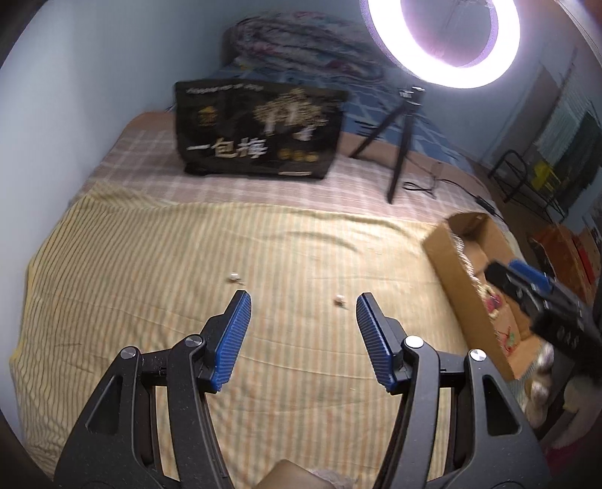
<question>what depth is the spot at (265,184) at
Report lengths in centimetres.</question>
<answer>It's about 33.7 cm away.</answer>
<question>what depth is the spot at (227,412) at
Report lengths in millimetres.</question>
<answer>Looks like 158 mm.</answer>
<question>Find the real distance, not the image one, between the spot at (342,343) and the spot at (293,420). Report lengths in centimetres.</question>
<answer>Approximately 9.4 cm.</answer>
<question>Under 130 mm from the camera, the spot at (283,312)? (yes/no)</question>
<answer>No</answer>
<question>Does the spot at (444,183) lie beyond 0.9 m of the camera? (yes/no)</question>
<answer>No</answer>
